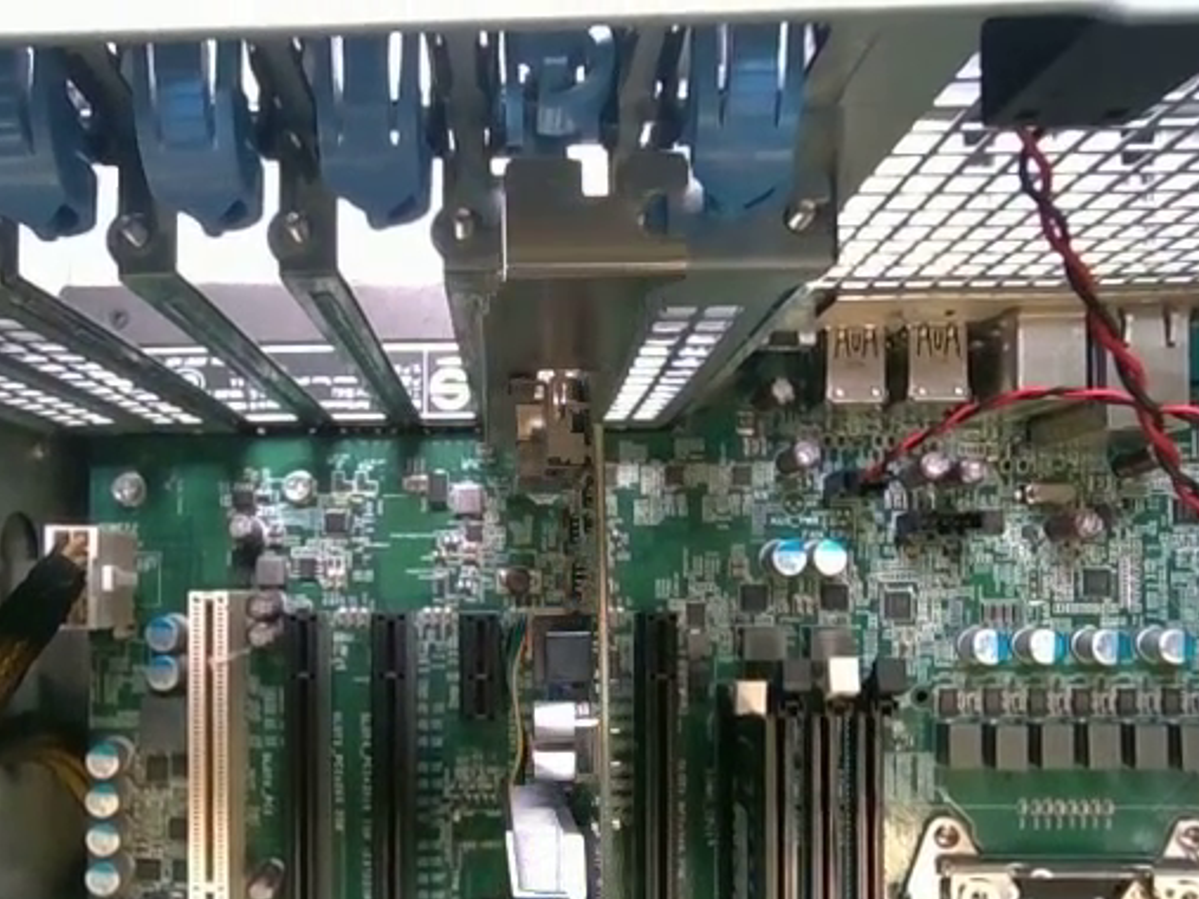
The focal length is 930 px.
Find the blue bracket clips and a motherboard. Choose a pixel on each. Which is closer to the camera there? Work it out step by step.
Blue bracket clips: pixel (372, 114), depth ≈ 9.8 cm
Motherboard: pixel (1046, 590), depth ≈ 21.6 cm
Compare the depths: 9.8 < 21.6
Answer: blue bracket clips
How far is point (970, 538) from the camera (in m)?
0.217
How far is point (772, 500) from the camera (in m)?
0.219
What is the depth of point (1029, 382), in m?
0.189
